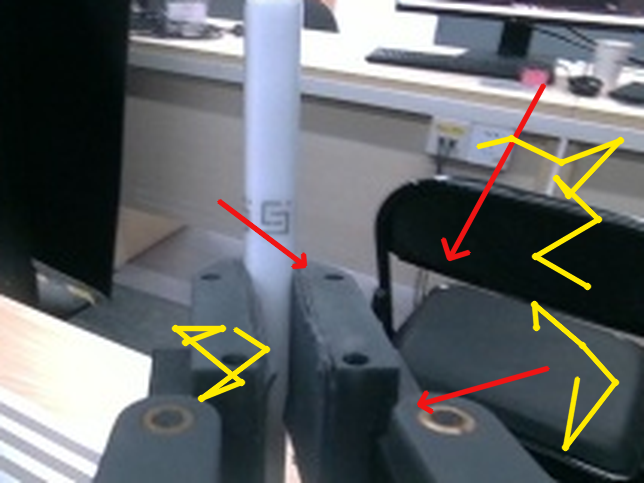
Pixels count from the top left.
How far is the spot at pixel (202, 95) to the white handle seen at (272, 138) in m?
1.71
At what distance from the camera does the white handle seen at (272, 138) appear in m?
0.09
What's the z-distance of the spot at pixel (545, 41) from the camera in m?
1.87
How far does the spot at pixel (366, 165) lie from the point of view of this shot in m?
1.64
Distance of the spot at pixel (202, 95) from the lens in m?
1.74
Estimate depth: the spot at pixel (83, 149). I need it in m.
1.52
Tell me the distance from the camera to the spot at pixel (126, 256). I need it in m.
2.14
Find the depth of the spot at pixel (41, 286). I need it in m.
1.84
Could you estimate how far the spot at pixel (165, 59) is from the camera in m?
1.73
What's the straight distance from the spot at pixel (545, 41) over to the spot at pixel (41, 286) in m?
1.54
